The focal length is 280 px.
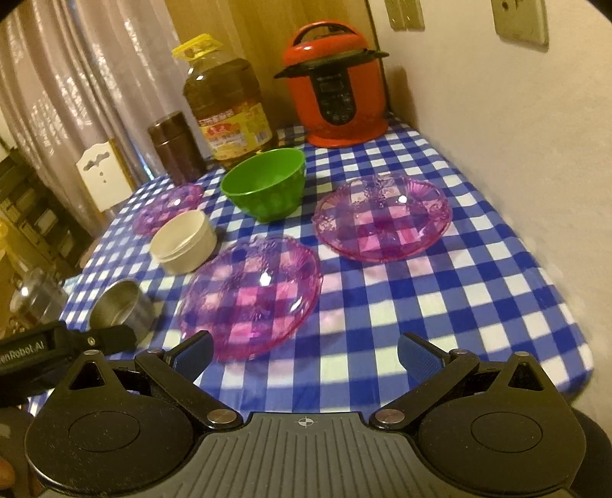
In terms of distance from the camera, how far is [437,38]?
320mm

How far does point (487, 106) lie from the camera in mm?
283

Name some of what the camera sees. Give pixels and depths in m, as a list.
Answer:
- red pressure cooker (337, 104): 0.510 m

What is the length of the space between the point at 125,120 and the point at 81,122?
14.73 inches

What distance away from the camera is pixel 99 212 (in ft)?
4.795

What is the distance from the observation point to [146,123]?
1.422 meters

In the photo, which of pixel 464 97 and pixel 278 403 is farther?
pixel 464 97

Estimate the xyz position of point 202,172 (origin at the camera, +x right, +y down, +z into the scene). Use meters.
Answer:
(-0.281, -0.254, 0.723)

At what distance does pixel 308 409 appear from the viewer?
0.240 metres

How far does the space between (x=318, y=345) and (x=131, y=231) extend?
57.4 centimetres

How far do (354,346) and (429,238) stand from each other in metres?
0.152

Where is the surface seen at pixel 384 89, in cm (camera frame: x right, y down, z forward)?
(23.3, -51.0, 69.6)

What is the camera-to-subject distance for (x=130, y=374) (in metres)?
0.074

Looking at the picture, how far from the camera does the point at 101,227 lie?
1913 mm

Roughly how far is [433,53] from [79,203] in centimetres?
245.2

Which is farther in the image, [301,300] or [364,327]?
[301,300]

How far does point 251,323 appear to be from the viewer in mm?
332

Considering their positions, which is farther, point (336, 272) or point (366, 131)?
point (366, 131)
